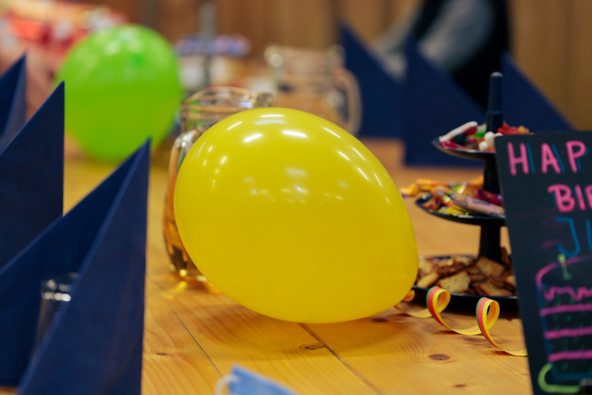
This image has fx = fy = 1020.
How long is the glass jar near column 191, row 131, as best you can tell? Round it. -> About 23 cm.
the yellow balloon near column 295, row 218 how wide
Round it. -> Approximately 25 cm.
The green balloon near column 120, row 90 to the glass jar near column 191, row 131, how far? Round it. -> I get 79 cm.
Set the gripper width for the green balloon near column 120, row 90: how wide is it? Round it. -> Somewhere near 24 cm.
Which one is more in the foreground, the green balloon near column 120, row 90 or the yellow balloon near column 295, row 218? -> The nearer one is the yellow balloon.
